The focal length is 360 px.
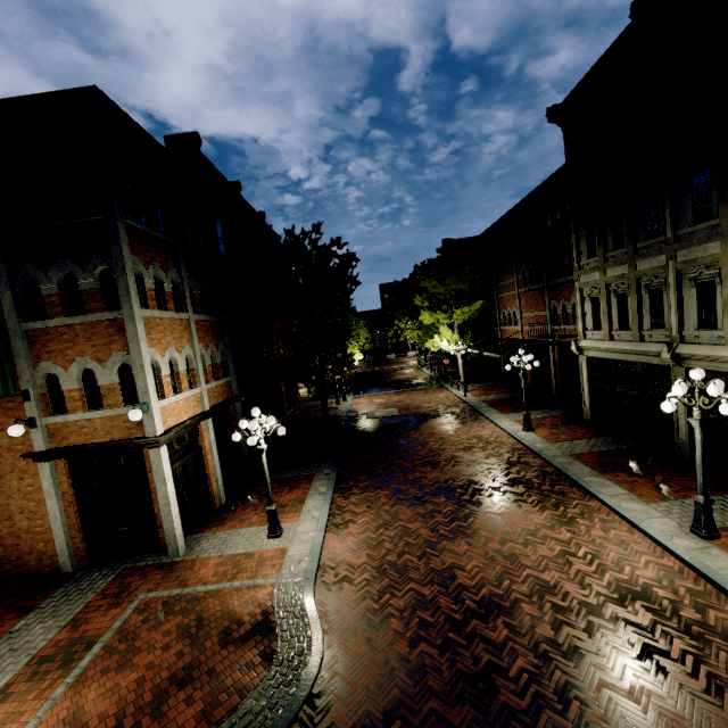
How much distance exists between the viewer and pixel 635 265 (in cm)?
1264

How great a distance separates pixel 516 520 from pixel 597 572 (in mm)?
2358

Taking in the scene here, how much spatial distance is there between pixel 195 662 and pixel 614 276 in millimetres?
16765

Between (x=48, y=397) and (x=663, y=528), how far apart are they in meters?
15.7

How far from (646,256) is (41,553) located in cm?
2029

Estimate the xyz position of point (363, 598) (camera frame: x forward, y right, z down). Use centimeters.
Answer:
(764, -1, 493)

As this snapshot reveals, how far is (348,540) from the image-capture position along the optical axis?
9.83m

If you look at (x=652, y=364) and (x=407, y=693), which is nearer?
(x=407, y=693)

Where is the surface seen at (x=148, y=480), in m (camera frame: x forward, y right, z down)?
(10.01, -5.93, 3.21)

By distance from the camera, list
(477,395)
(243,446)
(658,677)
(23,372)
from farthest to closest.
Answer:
(477,395), (243,446), (23,372), (658,677)

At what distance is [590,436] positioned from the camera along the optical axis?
580 inches

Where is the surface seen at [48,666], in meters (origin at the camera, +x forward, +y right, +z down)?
(6.84, -5.93, 5.67)

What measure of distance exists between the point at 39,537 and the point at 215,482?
15.3 ft

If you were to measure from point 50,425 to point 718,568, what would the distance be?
1558 centimetres

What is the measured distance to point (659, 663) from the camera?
5.51 meters

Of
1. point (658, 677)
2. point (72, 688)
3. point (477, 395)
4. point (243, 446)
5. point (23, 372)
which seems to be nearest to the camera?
point (658, 677)

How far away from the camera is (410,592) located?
766 centimetres

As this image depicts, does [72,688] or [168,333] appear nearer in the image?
[72,688]

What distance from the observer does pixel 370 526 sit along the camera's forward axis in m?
10.4

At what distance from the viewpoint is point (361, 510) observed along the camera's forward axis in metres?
11.4

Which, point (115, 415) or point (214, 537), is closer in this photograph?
point (115, 415)

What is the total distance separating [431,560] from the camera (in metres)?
8.59

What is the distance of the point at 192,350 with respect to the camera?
486 inches
